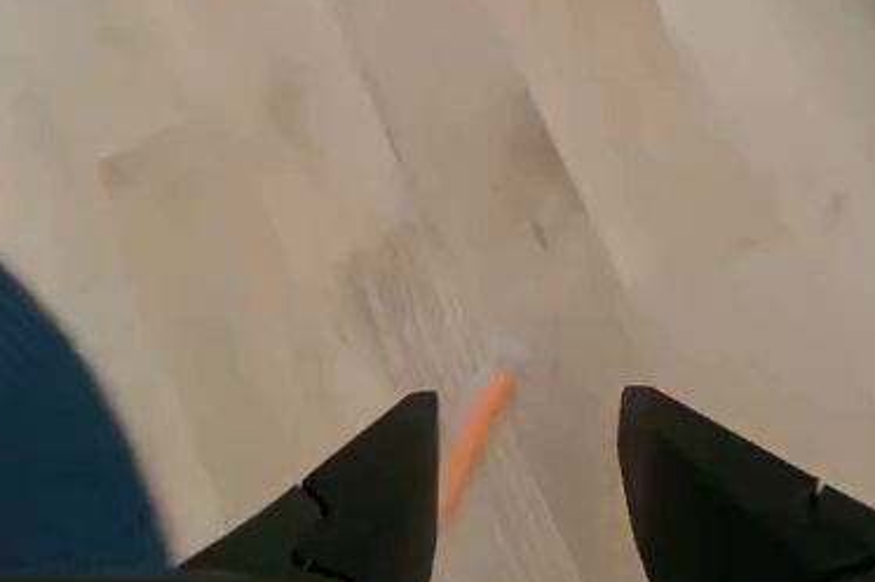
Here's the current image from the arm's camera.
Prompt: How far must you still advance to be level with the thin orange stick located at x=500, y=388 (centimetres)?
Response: 10.3 cm.

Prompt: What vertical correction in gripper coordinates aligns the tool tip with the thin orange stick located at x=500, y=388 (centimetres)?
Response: 5.0 cm down.

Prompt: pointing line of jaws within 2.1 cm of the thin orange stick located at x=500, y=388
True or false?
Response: False.

